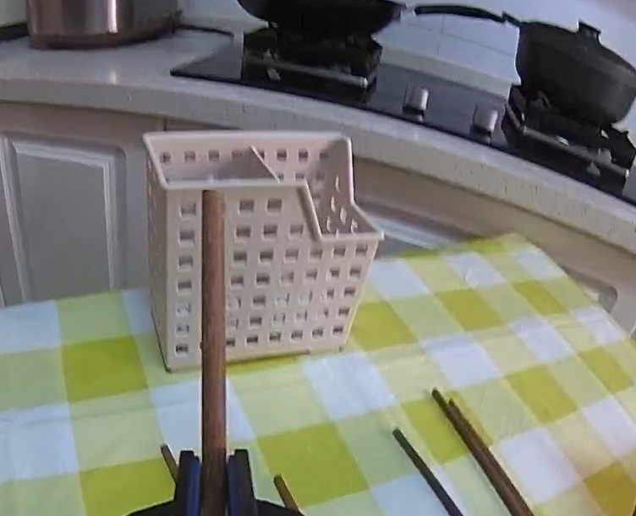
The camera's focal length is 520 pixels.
Tell me how far into the scene the point at 326,317 sits, measured from the camera.
Answer:
379 mm
Tell me how far into the scene the point at 582,500 sits, measured from the camera.
Answer:
325 mm
Tell me how far into the scene the point at 93,120 sits, measured from the camera.
Answer:
713 mm
Tell me how far into the scene the point at 161,436 sits, measured from the camera.
Answer:
304 mm
Tell me how far into the scene the point at 551,174 sits, measured from the camera.
Answer:
647 mm
Tell me how far into the scene the point at 63,255 sits, measured from the camera.
Answer:
864 mm
How far off is the point at 93,120 from the point at 161,436?
Answer:
571 mm
Looking at this photo, what's the depth of the point at 590,229?
Answer:
608 mm
